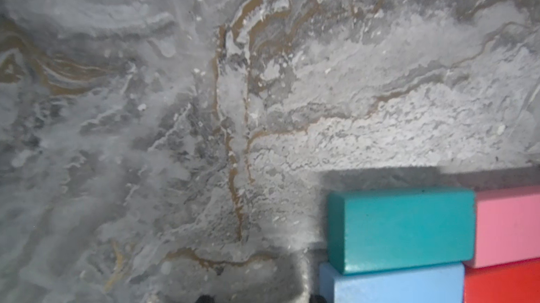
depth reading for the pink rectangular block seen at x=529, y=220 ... 10.3 cm
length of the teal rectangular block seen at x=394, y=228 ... 6.2 cm
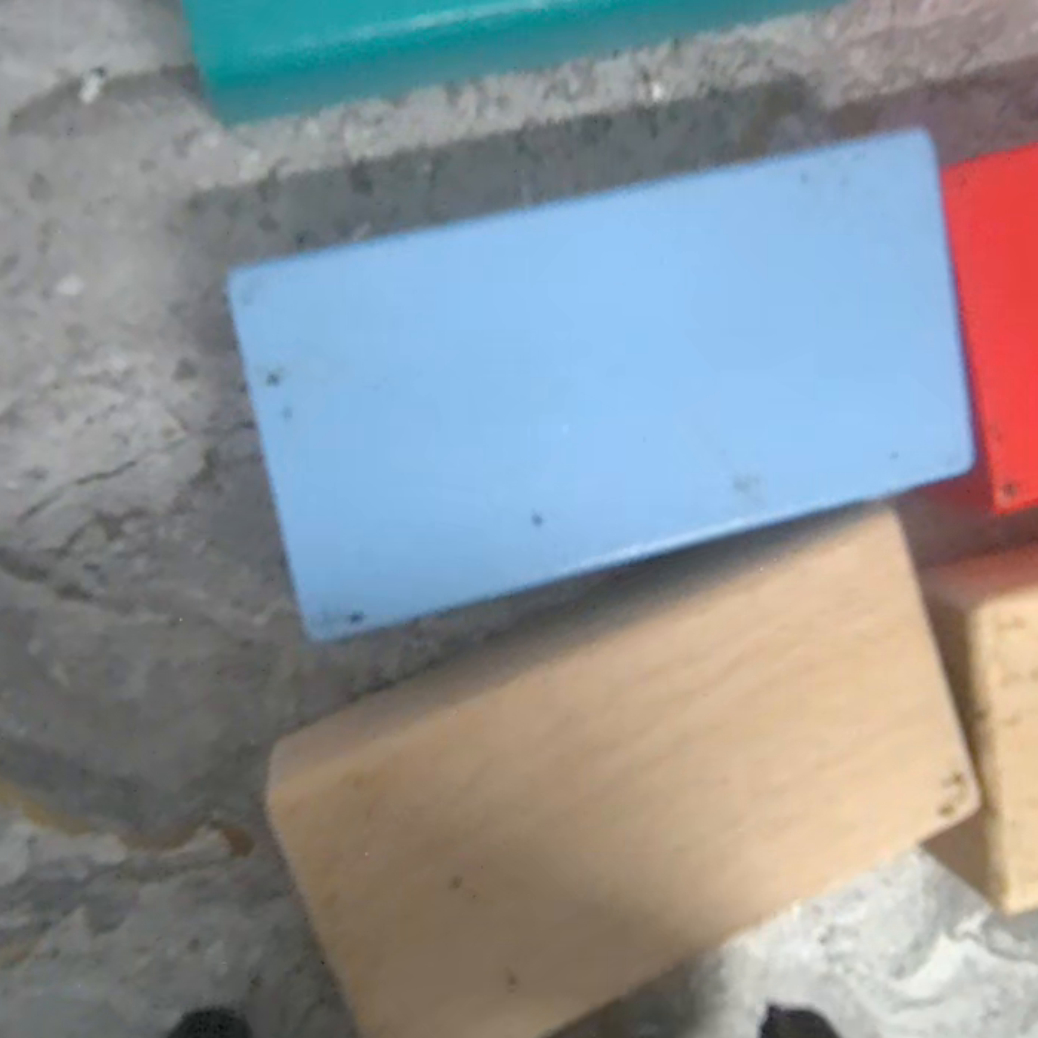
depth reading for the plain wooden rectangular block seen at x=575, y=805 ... 8.5 cm
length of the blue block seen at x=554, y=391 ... 6.0 cm
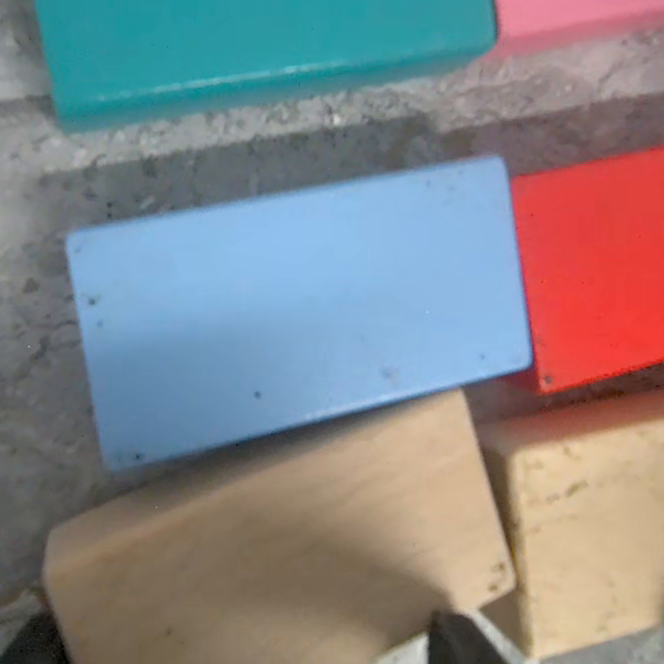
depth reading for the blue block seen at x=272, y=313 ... 8.7 cm
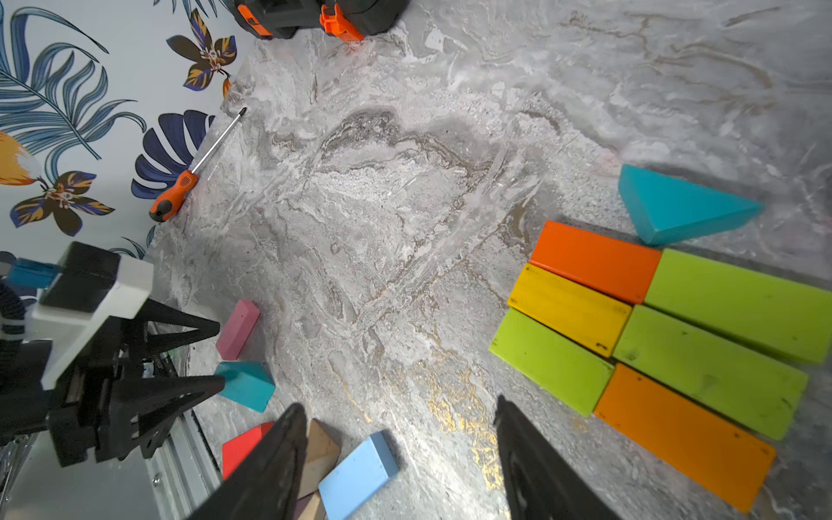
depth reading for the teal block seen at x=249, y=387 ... 28.5 cm
